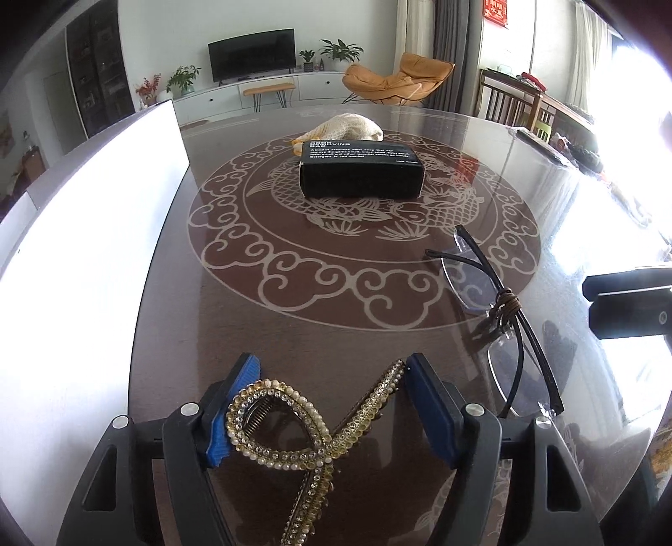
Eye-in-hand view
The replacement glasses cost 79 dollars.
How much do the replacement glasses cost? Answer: The replacement glasses cost 79 dollars.
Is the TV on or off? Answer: It looks off.
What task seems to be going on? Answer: The gripper seems to be picking up or placing a sparkly hair clip on the table.
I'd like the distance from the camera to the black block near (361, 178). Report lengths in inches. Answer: 7.7
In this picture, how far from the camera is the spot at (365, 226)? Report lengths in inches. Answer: 7.5
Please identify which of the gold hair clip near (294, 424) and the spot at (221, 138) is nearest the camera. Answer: gold hair clip near (294, 424)
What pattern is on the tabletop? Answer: It has a round brown design with pale swirling scrolls.
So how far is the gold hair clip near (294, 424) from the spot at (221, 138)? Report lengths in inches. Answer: 16.5
